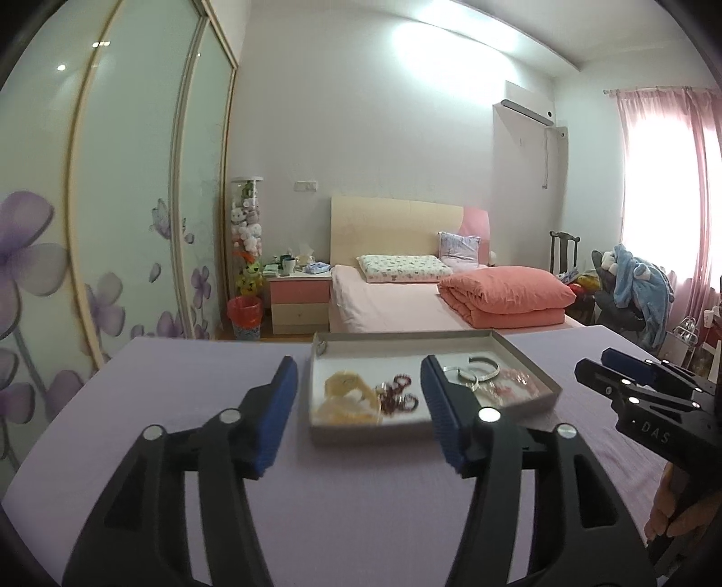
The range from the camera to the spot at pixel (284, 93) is 179.3 centimetres.
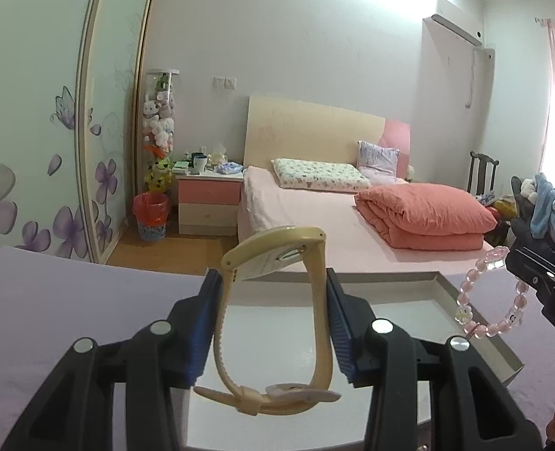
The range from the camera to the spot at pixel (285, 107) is 192.5 centimetres.
